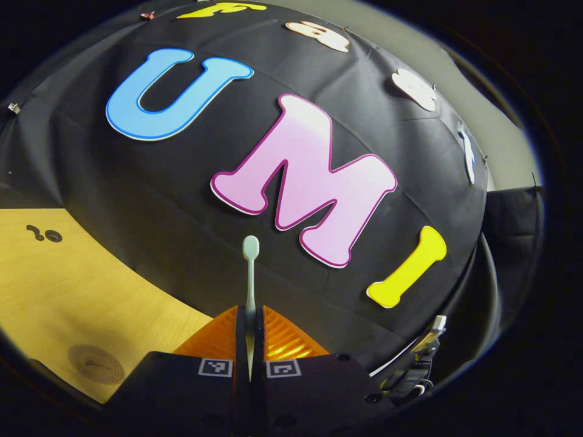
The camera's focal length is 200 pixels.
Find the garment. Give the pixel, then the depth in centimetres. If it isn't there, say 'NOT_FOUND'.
NOT_FOUND
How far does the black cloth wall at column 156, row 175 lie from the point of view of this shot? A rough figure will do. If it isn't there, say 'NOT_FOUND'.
32 centimetres.
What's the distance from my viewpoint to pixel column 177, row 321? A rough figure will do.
32 centimetres.
